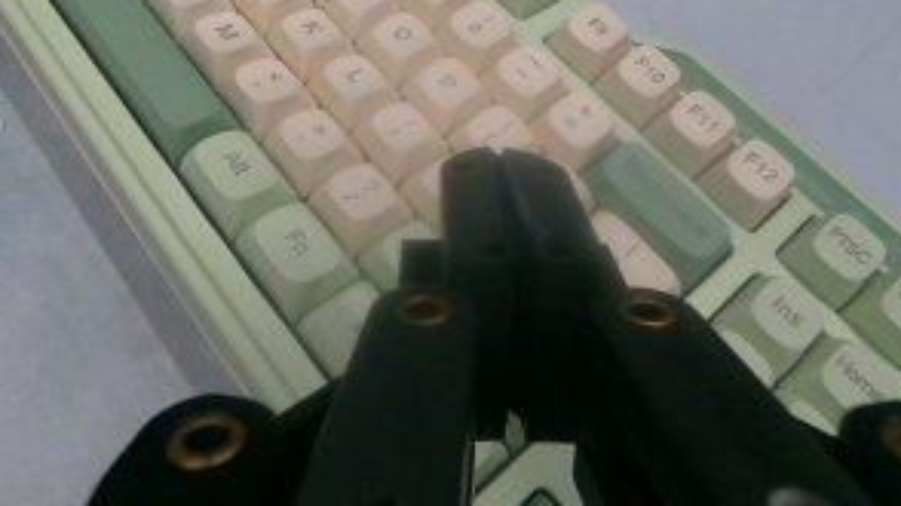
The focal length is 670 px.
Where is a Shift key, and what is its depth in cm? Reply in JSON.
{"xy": [642, 188], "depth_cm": 15.9}
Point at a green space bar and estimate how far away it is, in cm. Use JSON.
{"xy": [179, 111], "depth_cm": 15.1}
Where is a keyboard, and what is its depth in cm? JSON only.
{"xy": [292, 26], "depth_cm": 17.1}
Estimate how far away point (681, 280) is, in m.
0.15
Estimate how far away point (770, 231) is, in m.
0.17
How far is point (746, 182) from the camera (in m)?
0.16
